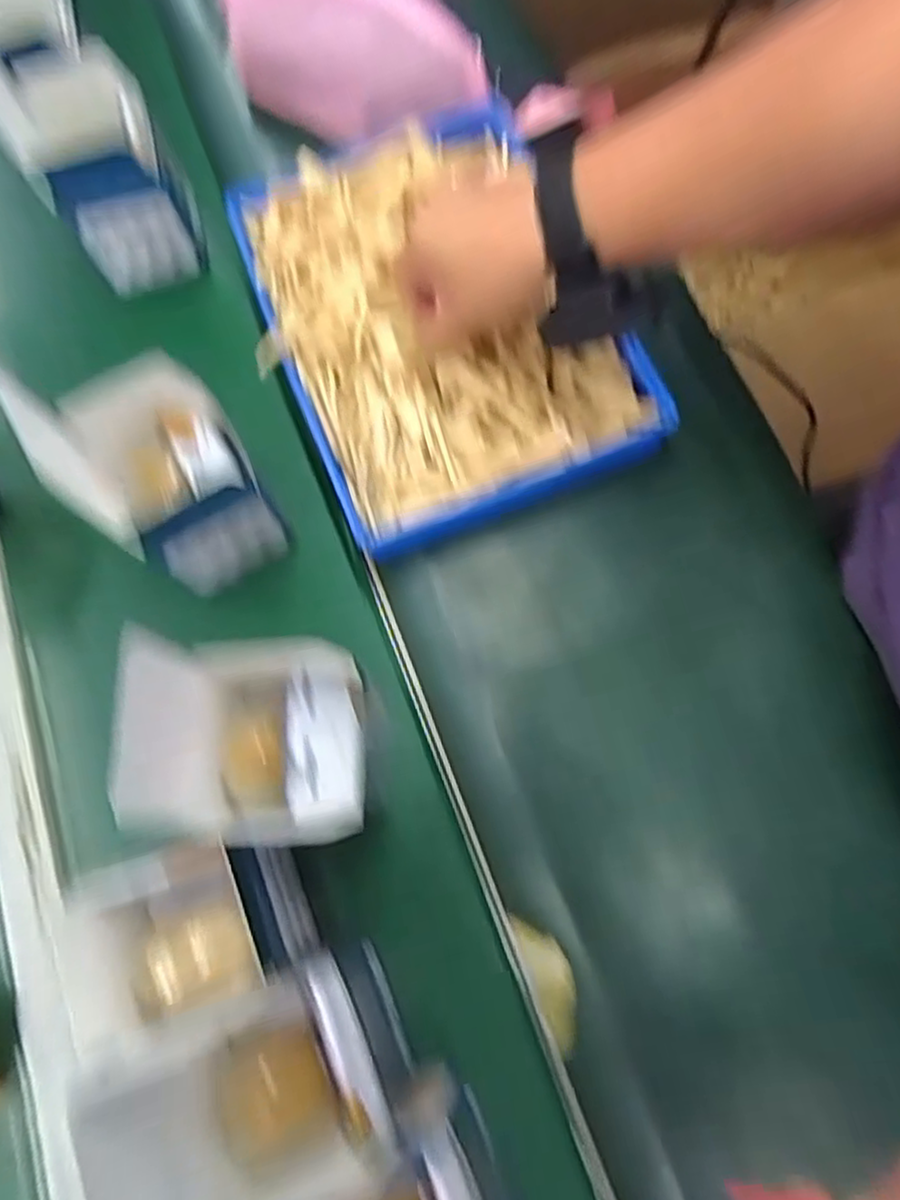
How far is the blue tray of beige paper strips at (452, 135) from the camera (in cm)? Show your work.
Edges: (434, 116), (585, 483)
True span ≈ 29.0 cm
Span in the image = √((585 − 434)² + (483 − 116)²) = 397 px
Focal length ≈ 710 px
Depth = focal length × true span / span in the image = 710 × 29.0 / 397 = 51.9 cm
